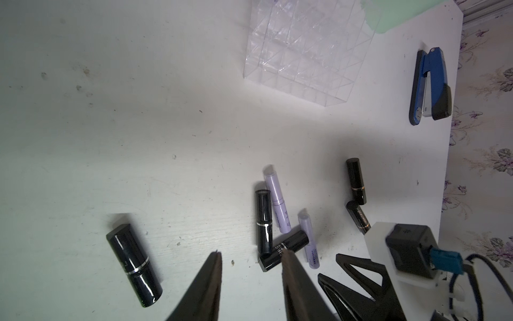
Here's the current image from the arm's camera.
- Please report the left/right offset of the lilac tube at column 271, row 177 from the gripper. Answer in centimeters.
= 2.4 to the right
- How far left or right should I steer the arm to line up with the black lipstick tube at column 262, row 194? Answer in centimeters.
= 1.2 to the right
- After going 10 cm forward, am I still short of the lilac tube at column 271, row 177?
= yes
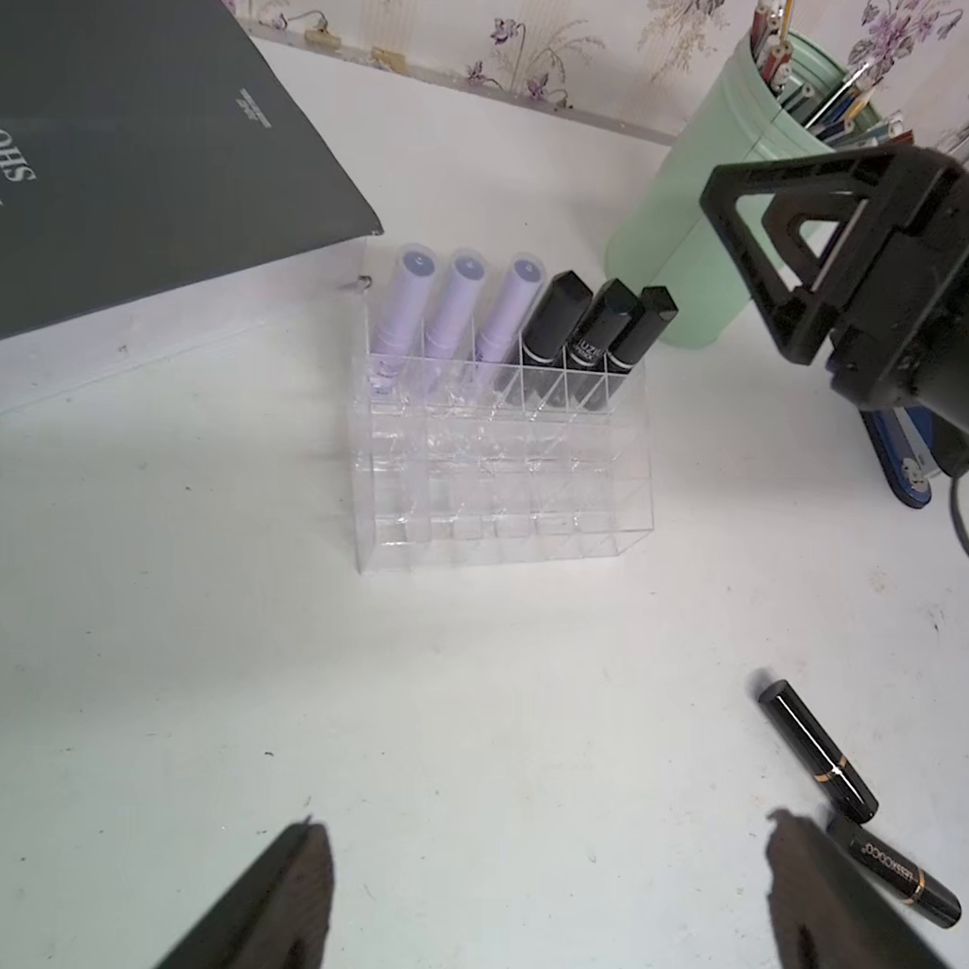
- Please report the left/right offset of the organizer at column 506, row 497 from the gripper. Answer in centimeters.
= 2.6 to the left
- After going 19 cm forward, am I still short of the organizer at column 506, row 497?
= yes
